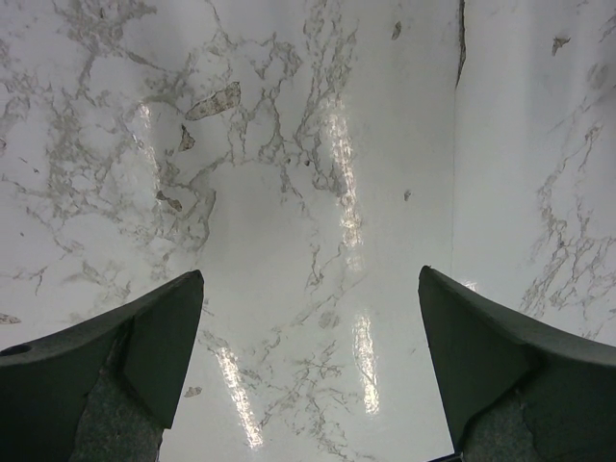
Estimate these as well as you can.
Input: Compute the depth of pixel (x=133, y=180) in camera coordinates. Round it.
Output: 17 cm
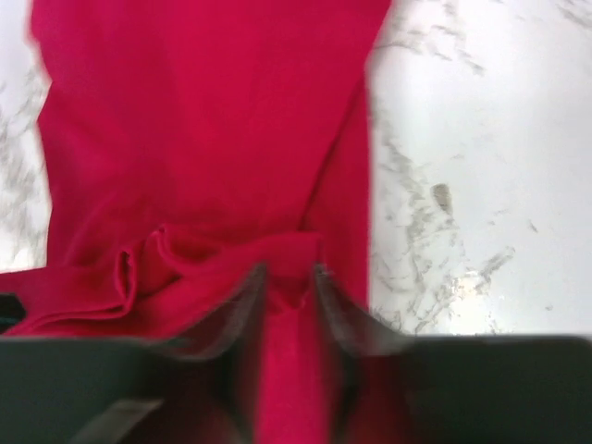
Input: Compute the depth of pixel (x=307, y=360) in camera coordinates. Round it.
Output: 17 cm
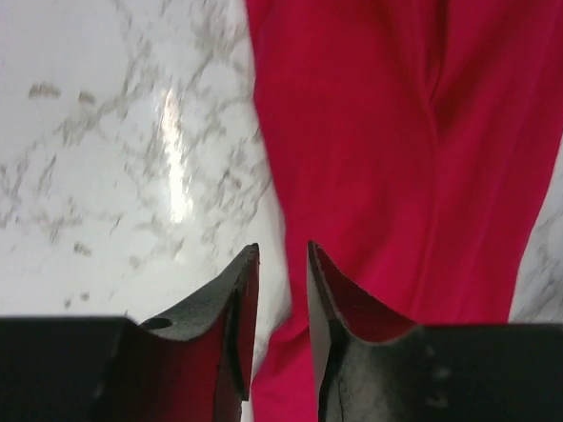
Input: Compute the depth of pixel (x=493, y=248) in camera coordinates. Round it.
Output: 24 cm
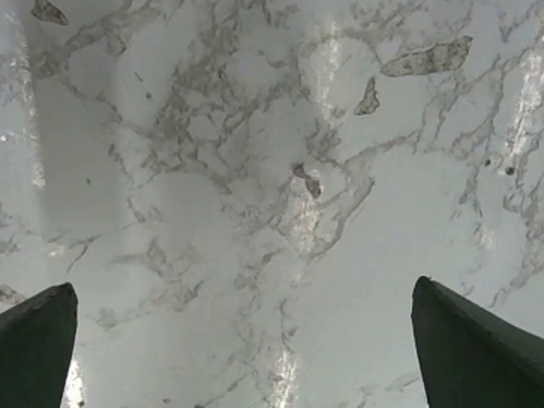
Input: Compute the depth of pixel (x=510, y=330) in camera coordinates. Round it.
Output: 11 cm
